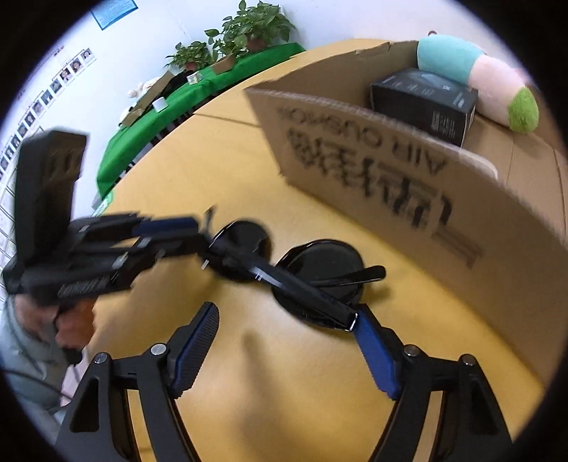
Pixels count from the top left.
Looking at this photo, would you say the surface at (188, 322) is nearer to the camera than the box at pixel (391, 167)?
no

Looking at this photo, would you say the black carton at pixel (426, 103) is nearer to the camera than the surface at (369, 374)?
no

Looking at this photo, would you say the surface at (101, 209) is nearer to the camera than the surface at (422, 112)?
no

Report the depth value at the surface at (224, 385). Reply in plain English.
0.120 metres.

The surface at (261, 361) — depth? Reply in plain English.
It's roughly 0.122 metres from the lens.

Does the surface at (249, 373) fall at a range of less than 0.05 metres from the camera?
no

